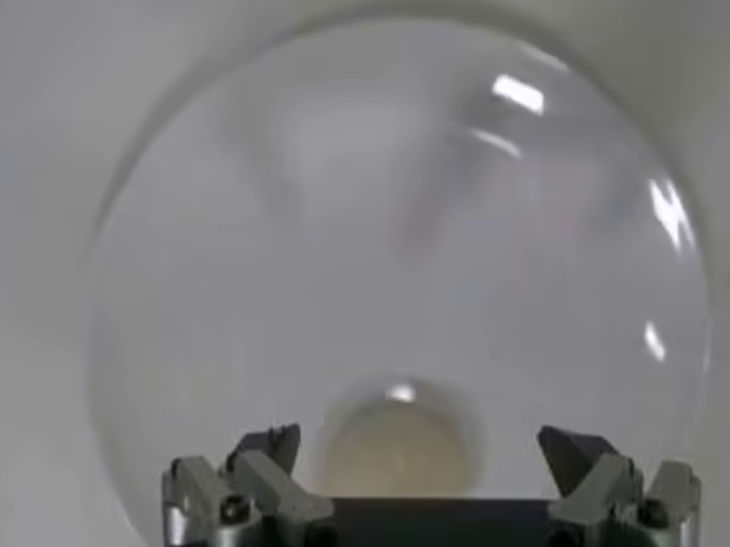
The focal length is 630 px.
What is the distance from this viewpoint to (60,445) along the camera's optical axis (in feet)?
1.05

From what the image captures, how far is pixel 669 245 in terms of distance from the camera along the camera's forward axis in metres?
0.34

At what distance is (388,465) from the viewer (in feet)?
1.08

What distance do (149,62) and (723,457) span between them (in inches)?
15.13

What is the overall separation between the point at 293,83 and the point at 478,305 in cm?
14.7

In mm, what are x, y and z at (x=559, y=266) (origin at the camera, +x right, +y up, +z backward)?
(106, 4, -339)

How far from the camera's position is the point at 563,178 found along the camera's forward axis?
334 mm

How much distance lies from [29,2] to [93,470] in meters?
0.23

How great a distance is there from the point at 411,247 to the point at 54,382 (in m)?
0.19

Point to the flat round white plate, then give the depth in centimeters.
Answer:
(349, 183), 32.3 centimeters

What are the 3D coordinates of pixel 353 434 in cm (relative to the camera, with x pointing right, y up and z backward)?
(-0.6, -8.5, -33.3)

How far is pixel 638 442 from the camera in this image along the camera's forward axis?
0.35 m

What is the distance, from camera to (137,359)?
0.32 m

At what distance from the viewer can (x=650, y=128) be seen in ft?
1.12

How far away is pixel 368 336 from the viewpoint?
13.08 inches
